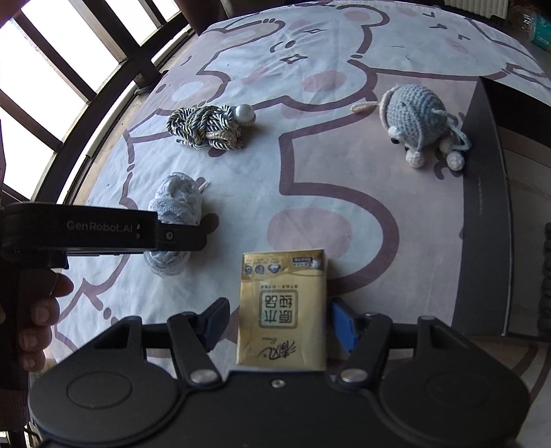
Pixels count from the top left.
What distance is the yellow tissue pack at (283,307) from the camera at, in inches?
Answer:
4.9in
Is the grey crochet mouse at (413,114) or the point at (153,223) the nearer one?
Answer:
the point at (153,223)
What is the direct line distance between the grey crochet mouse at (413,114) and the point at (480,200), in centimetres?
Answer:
7.4cm
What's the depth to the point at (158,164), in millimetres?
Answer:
265mm
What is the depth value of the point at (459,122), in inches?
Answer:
7.0in
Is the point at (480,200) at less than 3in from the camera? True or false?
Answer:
false
